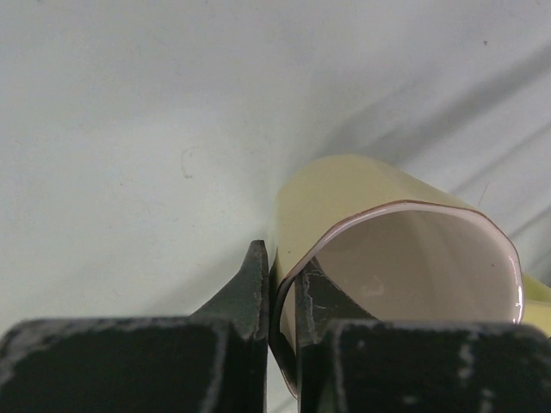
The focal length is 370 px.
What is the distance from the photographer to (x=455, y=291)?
146mm

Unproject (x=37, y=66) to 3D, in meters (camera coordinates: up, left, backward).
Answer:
(0.071, 0.121, -0.192)

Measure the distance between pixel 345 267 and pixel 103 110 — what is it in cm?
15.1

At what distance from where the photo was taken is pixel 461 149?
0.790ft

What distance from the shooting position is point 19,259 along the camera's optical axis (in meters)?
0.20

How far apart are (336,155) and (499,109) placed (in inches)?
4.80

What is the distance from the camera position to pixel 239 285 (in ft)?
0.32

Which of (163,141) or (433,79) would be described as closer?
(163,141)

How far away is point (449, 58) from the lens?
0.766 feet

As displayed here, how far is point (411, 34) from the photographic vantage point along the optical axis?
0.745ft

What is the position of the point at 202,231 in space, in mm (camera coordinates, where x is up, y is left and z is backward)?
(-15, 41, -215)

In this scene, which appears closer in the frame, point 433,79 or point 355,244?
point 355,244

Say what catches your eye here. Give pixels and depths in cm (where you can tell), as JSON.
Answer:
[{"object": "glossy pale yellow ceramic mug", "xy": [355, 202]}, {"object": "pale table", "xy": [96, 129], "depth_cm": 20.0}]

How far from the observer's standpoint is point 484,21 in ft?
0.77

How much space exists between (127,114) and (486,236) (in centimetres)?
18.2

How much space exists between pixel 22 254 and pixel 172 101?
0.11m

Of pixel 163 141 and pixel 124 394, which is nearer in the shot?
pixel 124 394

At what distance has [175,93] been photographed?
205 millimetres
